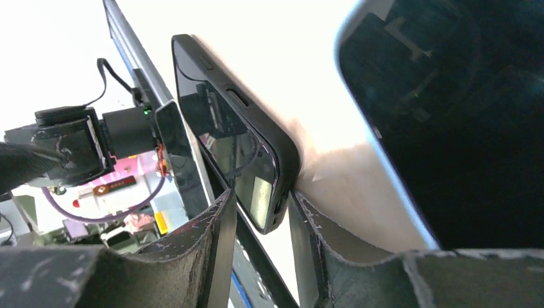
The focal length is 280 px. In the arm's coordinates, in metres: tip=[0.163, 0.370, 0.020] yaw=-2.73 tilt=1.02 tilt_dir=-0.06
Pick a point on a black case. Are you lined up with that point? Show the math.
Black case: pixel (239, 144)
Where the gripper would land if it went straight down: (267, 193)
Error right in the image ≈ -0.029 m
Error up in the image ≈ 0.017 m
Image right, in the arm's axes = (cos(yaw), sin(yaw)) = (cos(-2.73), sin(-2.73)) = (-0.916, -0.400)
Image up, in the arm's axes = (-sin(yaw), cos(yaw)) = (0.400, -0.916)
Move = error right × image right + error up × image up = -0.029 × (-0.916, -0.400) + 0.017 × (0.400, -0.916) = (0.033, -0.004) m
Target = tip + move = (0.163, 0.370) + (0.033, -0.004) = (0.196, 0.366) m
Length of the move = √(0.033² + (-0.004)²) = 0.033 m
Lined up (within 0.02 m)? 0.033 ≥ 0.02, so no
